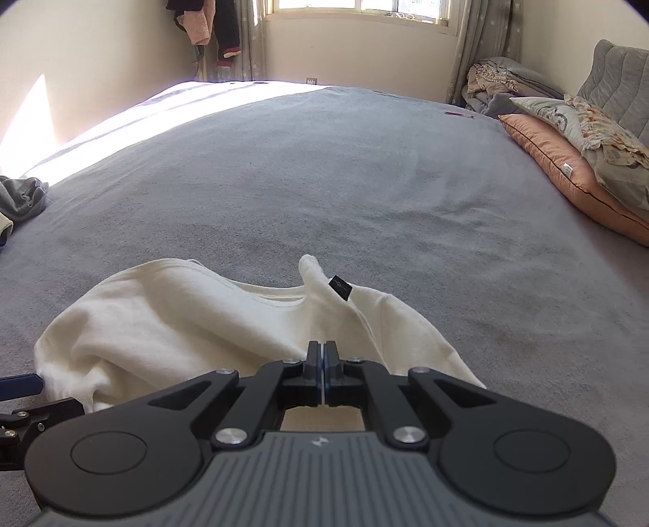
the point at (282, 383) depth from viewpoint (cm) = 9.0
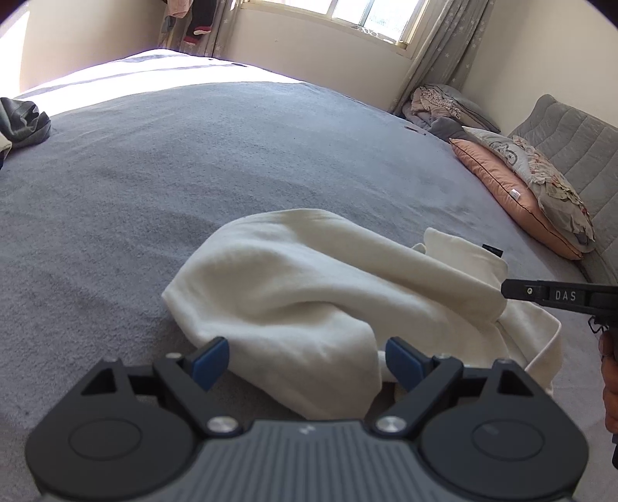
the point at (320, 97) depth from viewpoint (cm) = 98.7
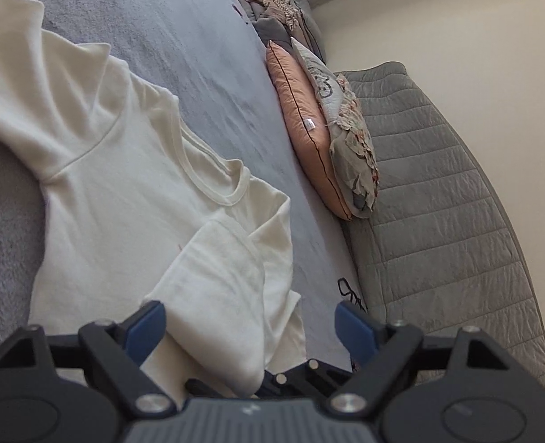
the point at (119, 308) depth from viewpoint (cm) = 16.4
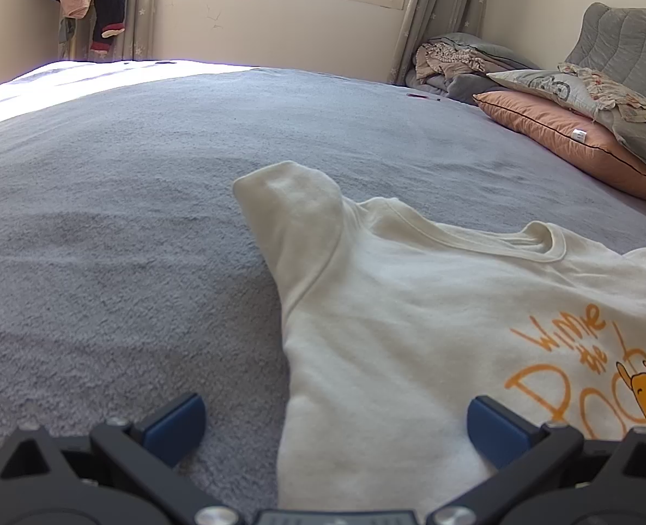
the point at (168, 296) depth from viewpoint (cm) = 18.8
